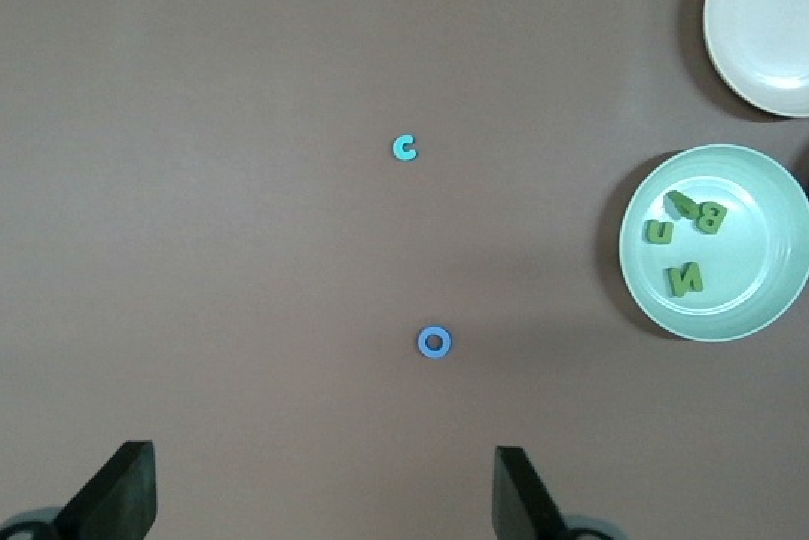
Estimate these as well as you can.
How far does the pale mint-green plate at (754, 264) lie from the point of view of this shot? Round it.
About 60 centimetres.
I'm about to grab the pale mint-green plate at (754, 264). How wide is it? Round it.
20 centimetres, roughly.
